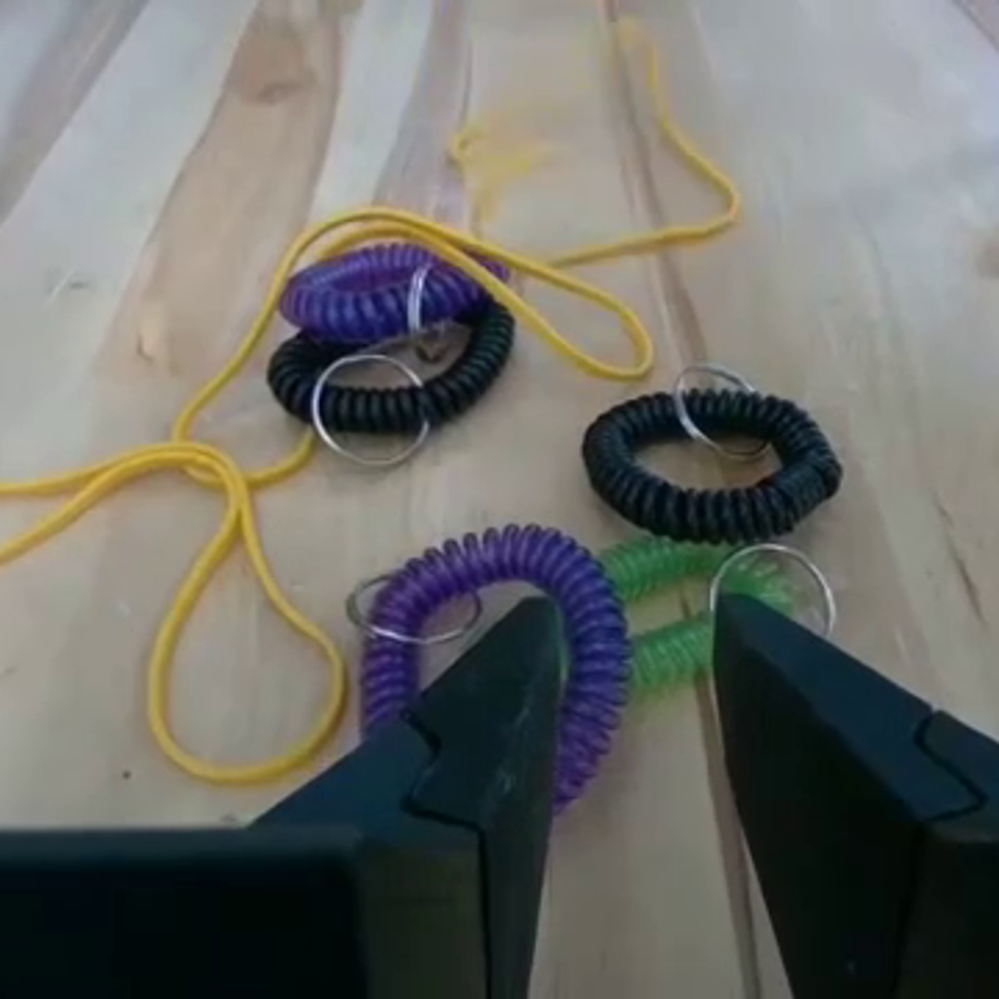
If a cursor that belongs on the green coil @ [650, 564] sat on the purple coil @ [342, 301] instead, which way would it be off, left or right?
Left
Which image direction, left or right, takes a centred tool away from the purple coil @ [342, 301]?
Right
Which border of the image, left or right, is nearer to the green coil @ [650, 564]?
Right
